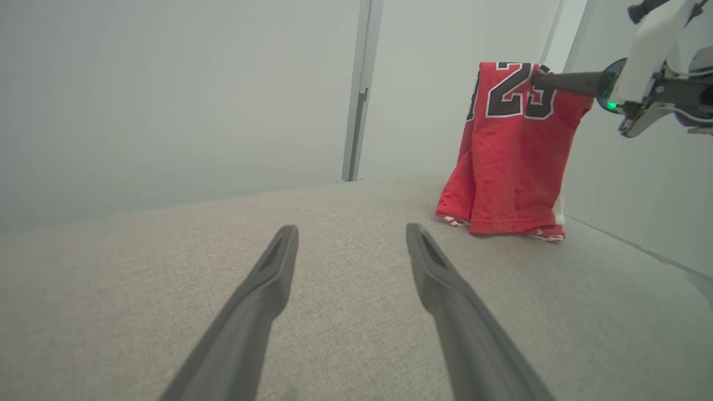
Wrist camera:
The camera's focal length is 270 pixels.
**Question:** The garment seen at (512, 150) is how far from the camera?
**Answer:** 32.6 cm

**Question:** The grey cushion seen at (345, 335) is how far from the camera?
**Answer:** 18.0 cm

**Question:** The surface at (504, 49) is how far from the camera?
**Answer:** 98.4 cm

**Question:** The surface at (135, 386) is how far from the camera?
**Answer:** 13.4 cm

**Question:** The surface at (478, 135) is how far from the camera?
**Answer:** 33.4 cm

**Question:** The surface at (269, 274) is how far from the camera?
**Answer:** 7.5 cm

